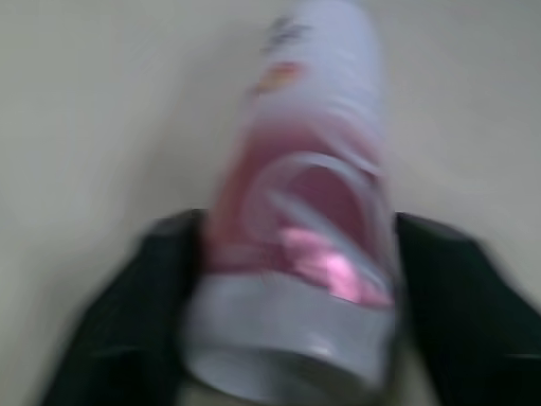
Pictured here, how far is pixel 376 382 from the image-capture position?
0.222 feet

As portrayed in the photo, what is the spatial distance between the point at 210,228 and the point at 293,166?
2.2cm

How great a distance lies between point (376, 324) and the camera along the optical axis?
6.9cm

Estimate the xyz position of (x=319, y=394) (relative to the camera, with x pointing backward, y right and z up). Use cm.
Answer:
(-7.0, 0.8, -3.2)

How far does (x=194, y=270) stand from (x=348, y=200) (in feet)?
0.109

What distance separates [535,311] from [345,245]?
0.031 meters

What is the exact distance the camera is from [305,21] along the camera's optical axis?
5.26 inches

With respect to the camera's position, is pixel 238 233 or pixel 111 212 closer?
pixel 238 233

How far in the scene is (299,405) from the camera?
0.069 m

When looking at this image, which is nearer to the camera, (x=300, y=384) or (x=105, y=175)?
(x=300, y=384)

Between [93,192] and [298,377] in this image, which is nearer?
[298,377]

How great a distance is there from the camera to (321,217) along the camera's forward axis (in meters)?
0.075

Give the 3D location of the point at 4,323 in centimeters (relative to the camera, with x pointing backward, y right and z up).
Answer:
(-8.8, -5.7, -2.6)

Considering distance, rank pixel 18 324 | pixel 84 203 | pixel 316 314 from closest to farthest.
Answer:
1. pixel 316 314
2. pixel 18 324
3. pixel 84 203

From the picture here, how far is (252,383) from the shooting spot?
7.1cm

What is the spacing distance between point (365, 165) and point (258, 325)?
0.150ft

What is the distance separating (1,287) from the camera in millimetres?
94

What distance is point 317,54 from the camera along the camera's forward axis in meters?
0.120

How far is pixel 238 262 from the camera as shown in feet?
0.240

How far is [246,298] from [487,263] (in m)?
0.042

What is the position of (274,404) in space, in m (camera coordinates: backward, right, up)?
(-0.070, 0.001, -0.034)

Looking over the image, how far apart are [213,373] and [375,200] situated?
0.152 ft

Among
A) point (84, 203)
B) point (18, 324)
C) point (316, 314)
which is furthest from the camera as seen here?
point (84, 203)
